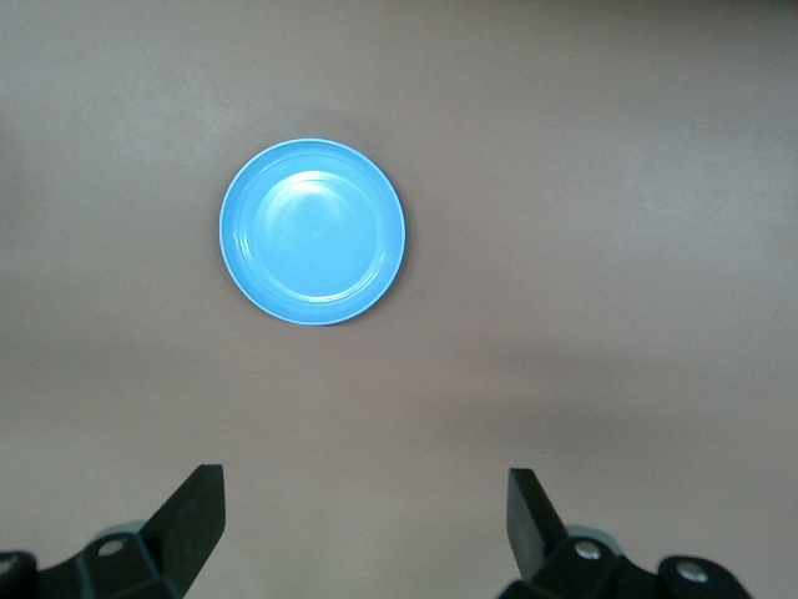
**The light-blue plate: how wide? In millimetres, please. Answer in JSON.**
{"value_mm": 199}

